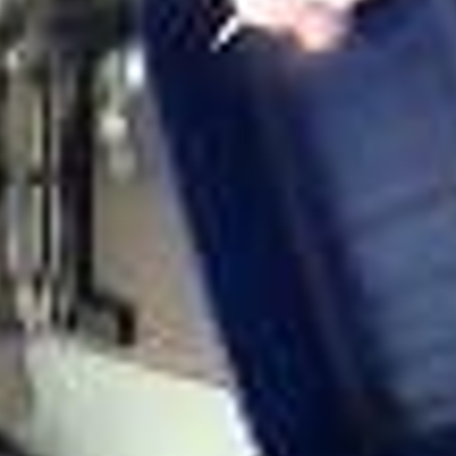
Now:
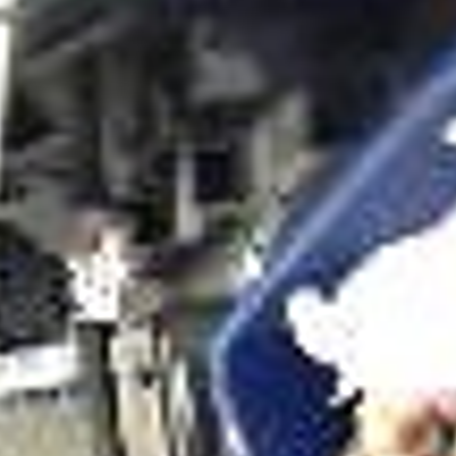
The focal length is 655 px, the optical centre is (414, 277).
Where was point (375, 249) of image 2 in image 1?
out of view
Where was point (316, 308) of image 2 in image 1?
out of view
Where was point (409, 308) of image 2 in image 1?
out of view
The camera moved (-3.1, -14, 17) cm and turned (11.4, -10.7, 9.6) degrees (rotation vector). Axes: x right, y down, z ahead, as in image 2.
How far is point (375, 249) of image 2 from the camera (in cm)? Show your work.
In image 1: out of view, so can't triangulate
Depth by eye ~ 34.7 cm
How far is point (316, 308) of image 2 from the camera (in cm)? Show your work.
In image 1: out of view, so can't triangulate
Depth by eye ~ 36.0 cm
